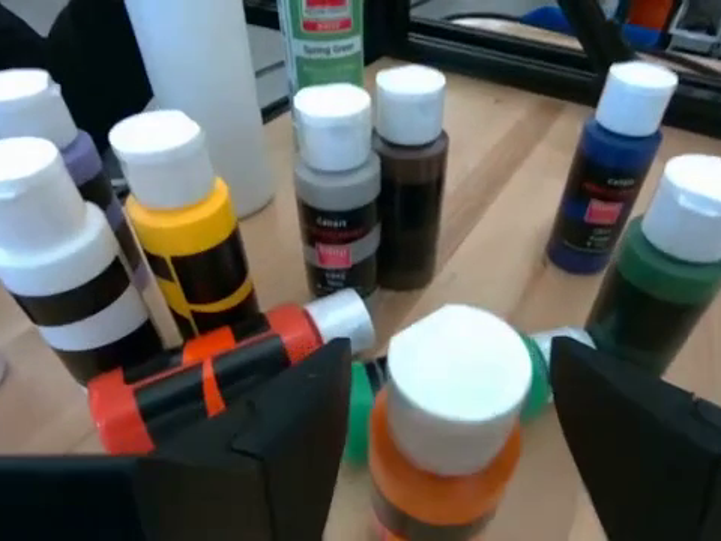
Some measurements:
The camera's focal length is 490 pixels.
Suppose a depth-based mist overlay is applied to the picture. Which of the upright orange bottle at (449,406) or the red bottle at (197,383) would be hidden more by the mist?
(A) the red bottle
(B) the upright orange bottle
(A) the red bottle

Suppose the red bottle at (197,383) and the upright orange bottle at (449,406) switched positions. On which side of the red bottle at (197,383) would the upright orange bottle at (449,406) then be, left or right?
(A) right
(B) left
(B) left

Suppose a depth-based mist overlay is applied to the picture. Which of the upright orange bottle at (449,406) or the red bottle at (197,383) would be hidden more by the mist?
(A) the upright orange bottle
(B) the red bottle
(B) the red bottle

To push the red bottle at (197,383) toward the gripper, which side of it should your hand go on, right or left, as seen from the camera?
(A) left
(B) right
(A) left

